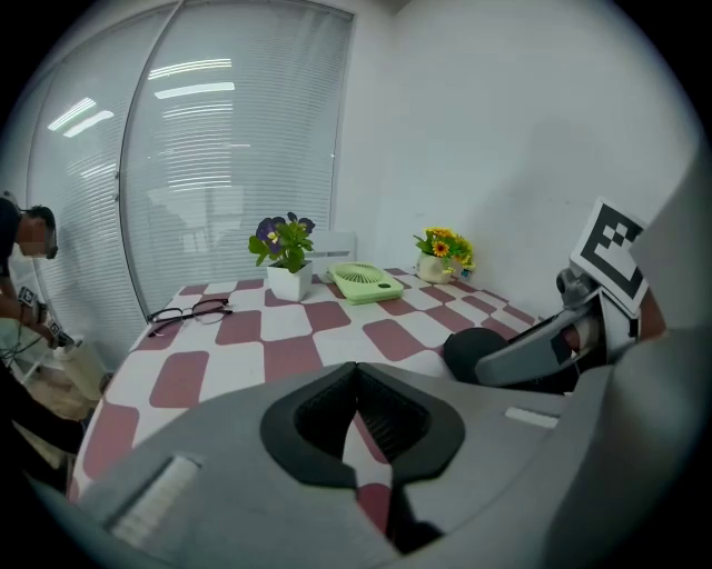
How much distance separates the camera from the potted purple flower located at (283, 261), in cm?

It's about 26.5 centimeters away.

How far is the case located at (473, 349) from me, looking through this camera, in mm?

Its depth is about 156 millimeters.

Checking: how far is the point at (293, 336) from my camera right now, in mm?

Maybe 217 millimeters.

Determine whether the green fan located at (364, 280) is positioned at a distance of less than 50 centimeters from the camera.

Yes.

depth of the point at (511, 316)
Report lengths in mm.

About 302 millimeters.

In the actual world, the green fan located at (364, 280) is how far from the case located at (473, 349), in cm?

Roughly 23.7 centimeters in a straight line.

